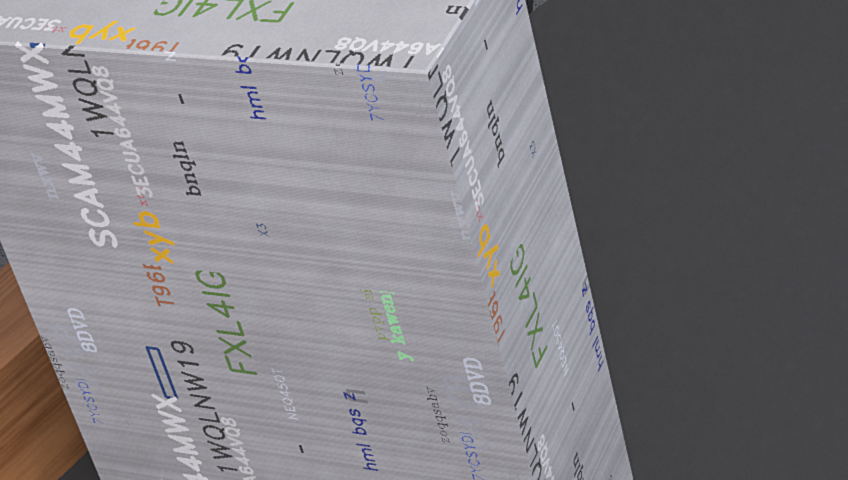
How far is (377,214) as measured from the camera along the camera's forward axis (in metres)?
0.615

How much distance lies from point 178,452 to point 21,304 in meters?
0.115

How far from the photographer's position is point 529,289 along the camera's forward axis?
646 millimetres

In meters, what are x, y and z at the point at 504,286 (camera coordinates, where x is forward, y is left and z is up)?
(0.630, -0.021, -0.012)

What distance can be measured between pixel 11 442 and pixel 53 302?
4.49 inches

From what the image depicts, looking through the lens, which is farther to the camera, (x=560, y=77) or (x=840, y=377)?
(x=560, y=77)

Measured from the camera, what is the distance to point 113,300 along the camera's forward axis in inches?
26.89

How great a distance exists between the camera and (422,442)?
0.670m

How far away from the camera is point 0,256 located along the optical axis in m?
2.154

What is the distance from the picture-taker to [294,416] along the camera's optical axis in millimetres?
685

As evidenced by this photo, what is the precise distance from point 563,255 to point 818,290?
0.170m

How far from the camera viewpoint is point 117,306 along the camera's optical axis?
0.684m

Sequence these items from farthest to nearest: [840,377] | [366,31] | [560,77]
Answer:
[560,77] > [840,377] > [366,31]

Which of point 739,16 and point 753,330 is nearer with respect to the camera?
point 753,330

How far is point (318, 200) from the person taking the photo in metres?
0.621

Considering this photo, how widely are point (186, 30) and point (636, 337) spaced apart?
25.2 cm

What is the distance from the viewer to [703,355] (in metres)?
0.794

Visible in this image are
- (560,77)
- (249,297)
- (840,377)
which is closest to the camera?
(249,297)

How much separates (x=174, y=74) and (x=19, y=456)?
231 millimetres

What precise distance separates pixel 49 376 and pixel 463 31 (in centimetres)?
26.7

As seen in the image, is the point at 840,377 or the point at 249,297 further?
the point at 840,377

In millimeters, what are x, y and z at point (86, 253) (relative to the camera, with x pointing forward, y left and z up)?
(674, 96, -4)

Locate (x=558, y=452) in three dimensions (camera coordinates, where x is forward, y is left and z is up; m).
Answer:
(0.676, -0.038, -0.061)
